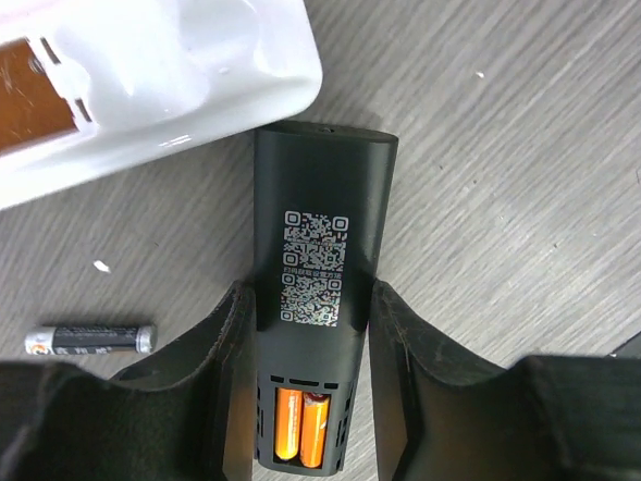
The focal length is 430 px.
Measured from the camera, the point at 383,346 is 9.8 cm away.
Measured from the camera, the point at 491,288 is 16.1 cm away.
Measured from the camera, the point at 470,378 is 6.5 cm away.
Measured from the camera, the point at 404,222 is 14.4 cm away.
Measured from the camera, the point at 87,288 is 14.9 cm away.
Measured from the camera, the point at 580,218 is 14.8 cm away.
The depth of the point at 383,87 is 12.1 cm.
